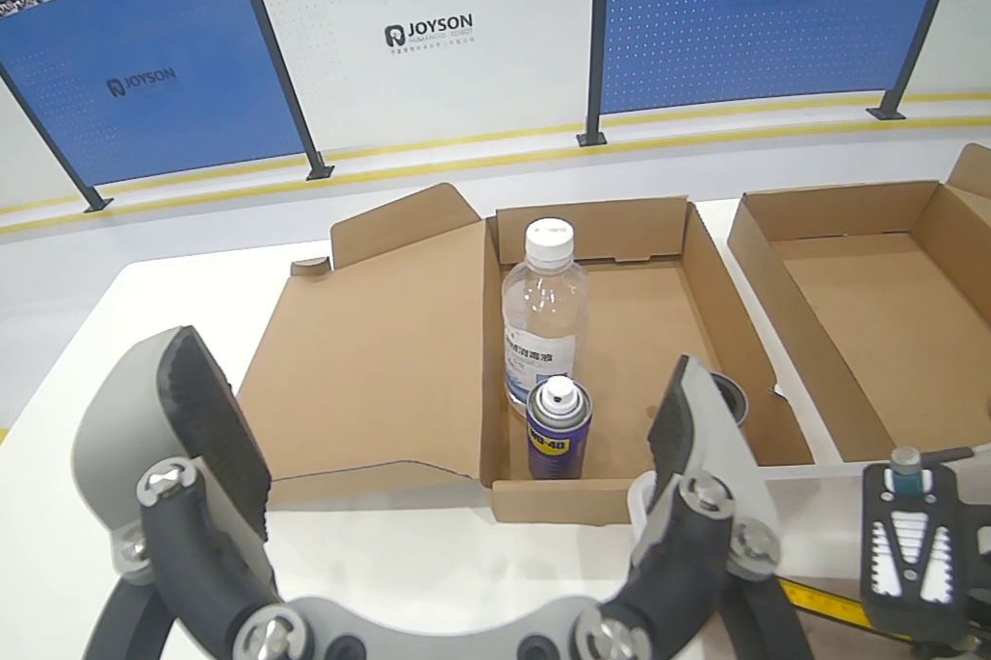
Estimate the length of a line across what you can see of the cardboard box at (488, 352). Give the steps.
Actual size ≈ 48.7 cm
Opposite edges: (262, 339), (772, 370)
Size in pixels = √((772 − 262)² + (370 − 339)²) = 511 px
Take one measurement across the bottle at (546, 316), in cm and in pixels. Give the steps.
Actual size ≈ 5.7 cm
Opposite edges: (503, 316), (586, 316)
Size in pixels = 586 − 503 = 83 px
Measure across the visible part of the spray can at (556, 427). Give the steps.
Actual size ≈ 4.0 cm
Opposite edges: (527, 427), (588, 427)
Size in pixels = 588 − 527 = 61 px
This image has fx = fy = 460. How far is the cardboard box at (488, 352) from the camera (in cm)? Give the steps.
Depth = focal length × actual size / size in pixels = 460 × 48.7 / 511 = 43.8 cm
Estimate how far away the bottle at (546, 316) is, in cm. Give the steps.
Depth = focal length × actual size / size in pixels = 460 × 5.7 / 83 = 31.6 cm
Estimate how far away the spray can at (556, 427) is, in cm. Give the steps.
Depth = focal length × actual size / size in pixels = 460 × 4.0 / 61 = 30.2 cm
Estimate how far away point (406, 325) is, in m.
0.448
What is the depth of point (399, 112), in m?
2.357
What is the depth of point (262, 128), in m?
2.436
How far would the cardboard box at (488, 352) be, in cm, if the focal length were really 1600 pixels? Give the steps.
Depth = focal length × actual size / size in pixels = 1600 × 48.7 / 511 = 152.5 cm
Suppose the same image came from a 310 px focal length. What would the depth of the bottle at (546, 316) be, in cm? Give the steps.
Depth = focal length × actual size / size in pixels = 310 × 5.7 / 83 = 21.3 cm
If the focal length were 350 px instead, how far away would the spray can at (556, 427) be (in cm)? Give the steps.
Depth = focal length × actual size / size in pixels = 350 × 4.0 / 61 = 23.0 cm
